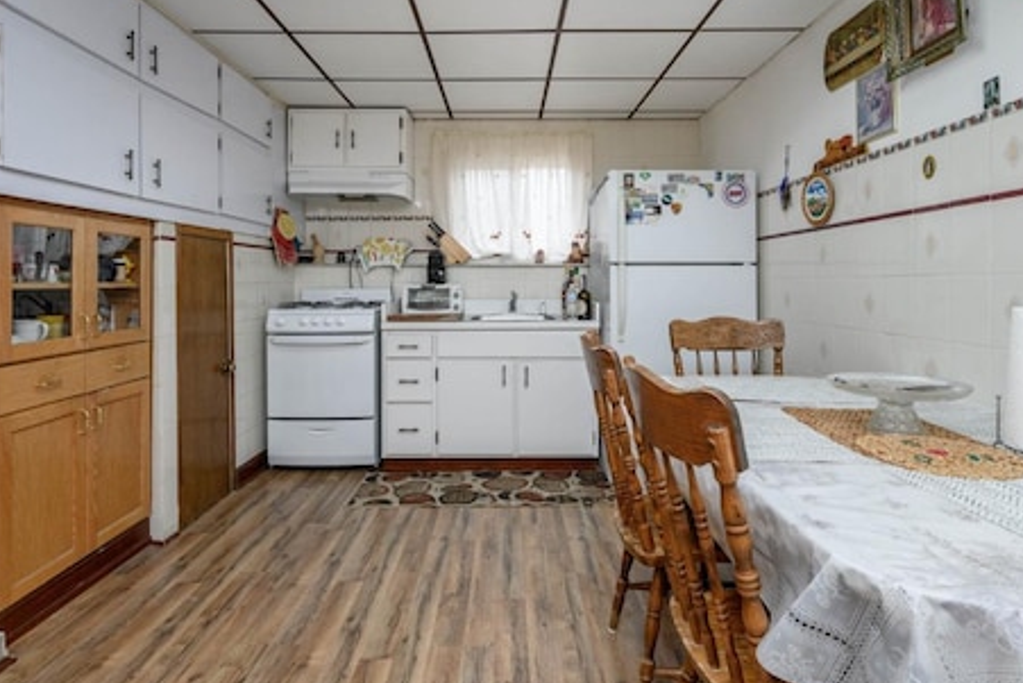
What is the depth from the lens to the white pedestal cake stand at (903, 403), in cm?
140.4
